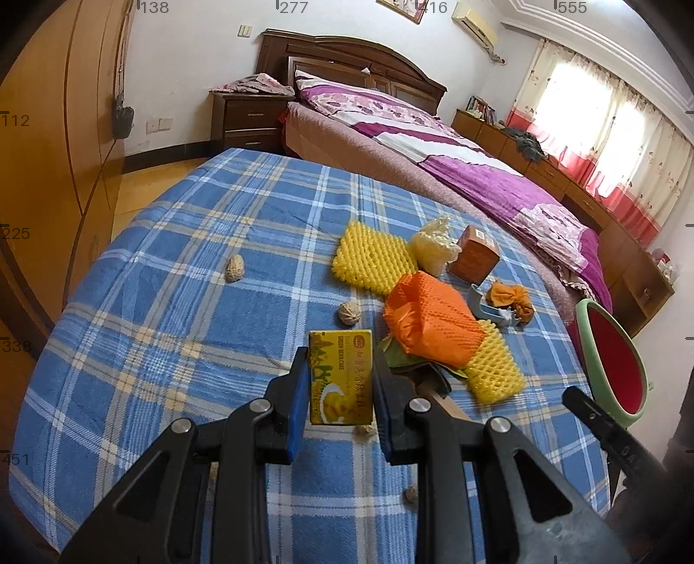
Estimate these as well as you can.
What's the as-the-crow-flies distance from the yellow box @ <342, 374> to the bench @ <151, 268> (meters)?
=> ~0.18 m.
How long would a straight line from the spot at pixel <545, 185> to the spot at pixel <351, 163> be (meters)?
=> ~2.52 m.
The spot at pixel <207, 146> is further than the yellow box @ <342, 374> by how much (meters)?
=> ~1.43 m.
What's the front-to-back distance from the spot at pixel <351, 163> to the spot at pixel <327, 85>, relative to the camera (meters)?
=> ~0.34 m.
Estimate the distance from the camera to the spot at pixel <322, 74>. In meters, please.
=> ~1.50 m.
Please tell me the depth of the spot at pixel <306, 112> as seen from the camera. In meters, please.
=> ~1.30 m.
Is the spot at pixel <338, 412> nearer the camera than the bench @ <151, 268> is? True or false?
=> True.
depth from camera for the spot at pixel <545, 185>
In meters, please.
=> ~2.18 m.
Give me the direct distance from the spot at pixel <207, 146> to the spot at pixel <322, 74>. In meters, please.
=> ~0.99 m.
